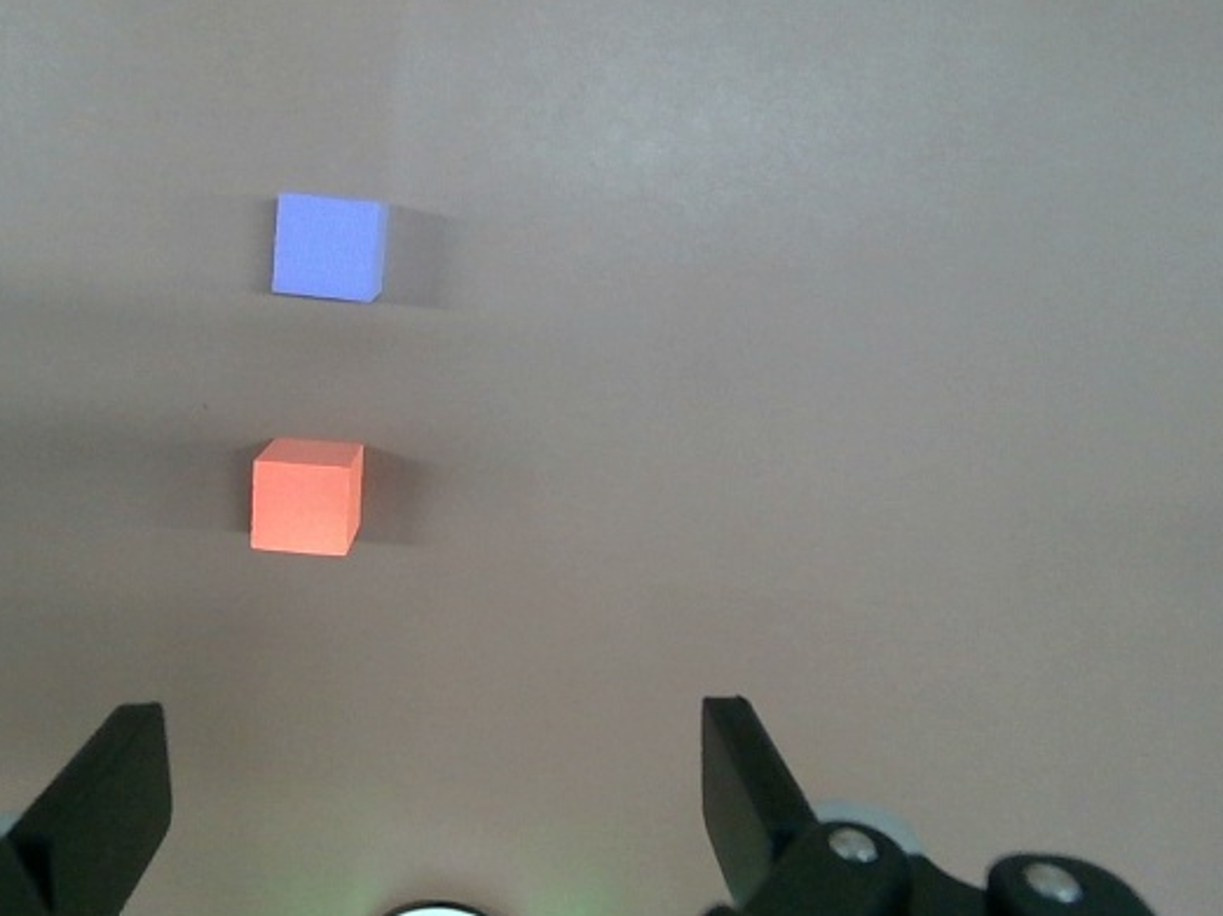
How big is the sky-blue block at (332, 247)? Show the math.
Actual span ≈ 6.7 cm
Edges: (274, 243), (384, 252)
Apparent span = √((384 - 274)² + (252 - 243)²) = 110 px
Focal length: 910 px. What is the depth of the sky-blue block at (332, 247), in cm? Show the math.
Depth = focal length × actual span / apparent span = 910 × 6.7 / 110 = 55.4 cm
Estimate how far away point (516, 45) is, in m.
0.577
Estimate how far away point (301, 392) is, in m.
0.628
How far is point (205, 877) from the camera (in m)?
0.711
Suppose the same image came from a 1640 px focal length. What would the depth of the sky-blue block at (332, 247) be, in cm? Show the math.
Depth = focal length × actual span / apparent span = 1640 × 6.7 / 110 = 99.9 cm
